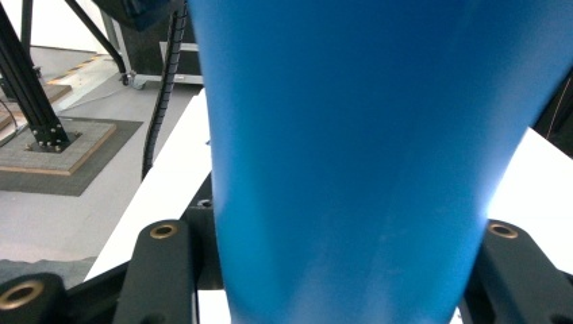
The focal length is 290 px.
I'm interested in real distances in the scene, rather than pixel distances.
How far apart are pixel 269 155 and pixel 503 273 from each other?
0.06 metres

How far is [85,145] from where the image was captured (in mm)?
1457

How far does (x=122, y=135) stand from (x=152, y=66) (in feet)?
1.81

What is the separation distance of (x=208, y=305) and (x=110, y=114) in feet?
6.19

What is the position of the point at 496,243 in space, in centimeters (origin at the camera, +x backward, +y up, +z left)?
(-7.0, -2.0, -5.0)

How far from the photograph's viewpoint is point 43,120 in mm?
1333

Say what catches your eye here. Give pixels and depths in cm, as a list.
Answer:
- blue bottle (365, 155): 4.3 cm

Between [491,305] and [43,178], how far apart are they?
1662 mm

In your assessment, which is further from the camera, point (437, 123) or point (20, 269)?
point (20, 269)

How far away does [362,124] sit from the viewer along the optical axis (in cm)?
4.1

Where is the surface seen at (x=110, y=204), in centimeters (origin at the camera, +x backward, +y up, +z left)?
(-118.9, -17.5, 71.5)

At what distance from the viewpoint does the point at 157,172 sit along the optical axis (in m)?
0.34

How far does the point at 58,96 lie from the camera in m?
1.87

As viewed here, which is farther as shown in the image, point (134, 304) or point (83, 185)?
point (83, 185)

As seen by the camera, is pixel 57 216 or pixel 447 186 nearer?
pixel 447 186

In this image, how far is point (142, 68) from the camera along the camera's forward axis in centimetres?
189.1

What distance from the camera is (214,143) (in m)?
0.06

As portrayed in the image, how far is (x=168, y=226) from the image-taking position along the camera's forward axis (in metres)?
0.08
